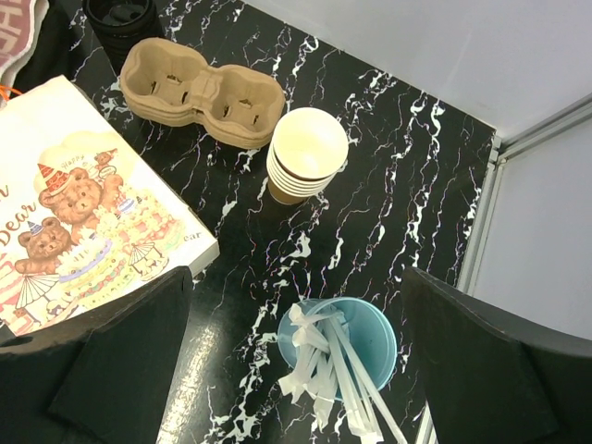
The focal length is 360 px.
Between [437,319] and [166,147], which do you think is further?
[166,147]

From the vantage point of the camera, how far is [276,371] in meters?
0.505

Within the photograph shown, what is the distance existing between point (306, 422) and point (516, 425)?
48.7 cm

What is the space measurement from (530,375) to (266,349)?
47.3 cm

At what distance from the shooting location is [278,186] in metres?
0.465

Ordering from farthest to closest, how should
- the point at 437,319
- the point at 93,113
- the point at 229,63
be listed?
the point at 229,63
the point at 93,113
the point at 437,319

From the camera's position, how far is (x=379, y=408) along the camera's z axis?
35.3cm

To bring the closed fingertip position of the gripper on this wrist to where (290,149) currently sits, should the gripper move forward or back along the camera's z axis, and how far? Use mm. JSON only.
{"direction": "forward", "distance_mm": 262}

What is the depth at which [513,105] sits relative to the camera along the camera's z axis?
60.9cm

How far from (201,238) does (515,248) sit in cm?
48.2

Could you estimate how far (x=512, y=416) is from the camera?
0.073 metres

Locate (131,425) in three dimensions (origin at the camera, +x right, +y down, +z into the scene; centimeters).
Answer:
(-4.5, 5.3, 9.6)

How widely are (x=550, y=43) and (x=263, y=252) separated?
0.494 metres

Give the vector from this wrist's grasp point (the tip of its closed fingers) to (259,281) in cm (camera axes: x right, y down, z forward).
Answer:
(-5.6, 6.1, 37.7)

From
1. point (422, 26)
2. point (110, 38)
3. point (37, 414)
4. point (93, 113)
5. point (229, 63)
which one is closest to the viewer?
point (37, 414)

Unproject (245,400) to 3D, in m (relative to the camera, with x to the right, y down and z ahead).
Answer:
(-0.073, 0.238, 0.489)

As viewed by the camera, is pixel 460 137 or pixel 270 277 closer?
pixel 270 277

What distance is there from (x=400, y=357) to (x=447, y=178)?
312 millimetres

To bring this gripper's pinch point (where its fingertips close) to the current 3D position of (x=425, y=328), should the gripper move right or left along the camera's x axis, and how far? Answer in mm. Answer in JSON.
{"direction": "right", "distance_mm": 44}

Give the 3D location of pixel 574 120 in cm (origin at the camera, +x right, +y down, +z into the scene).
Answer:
(42.4, -16.2, 55.2)

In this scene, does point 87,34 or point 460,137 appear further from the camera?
point 460,137

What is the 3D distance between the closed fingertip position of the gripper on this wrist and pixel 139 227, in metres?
0.309

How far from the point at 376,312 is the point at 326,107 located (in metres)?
0.364

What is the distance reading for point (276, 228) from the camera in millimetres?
548

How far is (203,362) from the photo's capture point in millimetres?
488

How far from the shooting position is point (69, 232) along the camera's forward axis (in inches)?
15.26

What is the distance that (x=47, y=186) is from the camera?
39.2 cm
